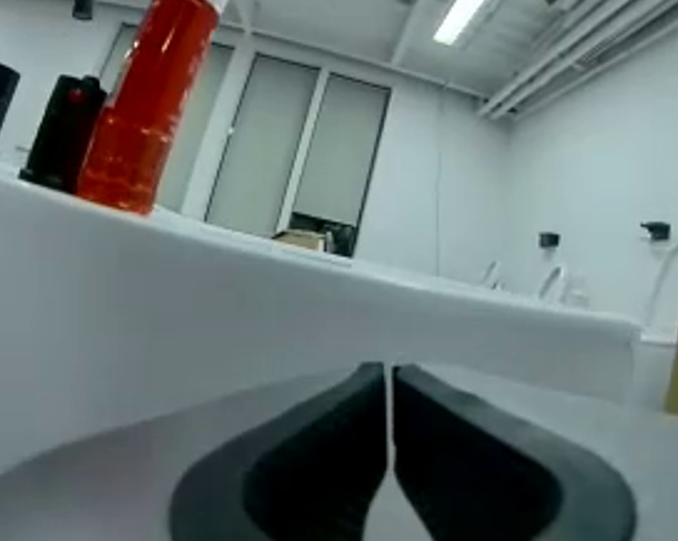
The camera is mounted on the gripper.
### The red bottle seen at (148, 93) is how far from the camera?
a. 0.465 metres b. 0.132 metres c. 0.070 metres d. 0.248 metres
d.

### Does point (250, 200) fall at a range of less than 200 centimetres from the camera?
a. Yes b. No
b.

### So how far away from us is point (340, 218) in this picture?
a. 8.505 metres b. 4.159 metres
b.

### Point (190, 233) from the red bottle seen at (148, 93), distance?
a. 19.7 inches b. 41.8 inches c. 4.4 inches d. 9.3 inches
c.

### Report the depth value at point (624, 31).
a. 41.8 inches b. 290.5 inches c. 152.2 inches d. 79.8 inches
d.

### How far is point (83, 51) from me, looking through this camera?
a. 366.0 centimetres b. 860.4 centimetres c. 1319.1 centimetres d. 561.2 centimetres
a.

